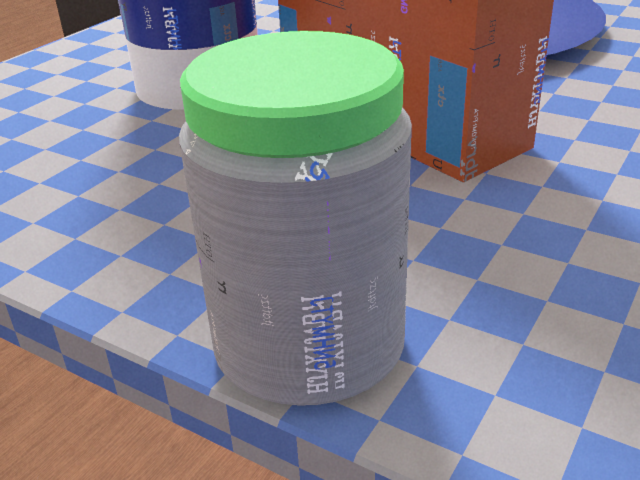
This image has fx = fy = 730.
Euclidean the surface at (79, 128)–the jar at (300, 210): 0.30 m.
the jar at (300, 210) camera depth: 0.21 m.
straight-line distance the surface at (397, 196) to the surface at (276, 55): 0.06 m.
the surface at (447, 405) camera distance: 0.26 m.
distance the surface at (552, 56) to the surface at (447, 405): 0.36 m.
the surface at (79, 128) depth: 0.46 m.
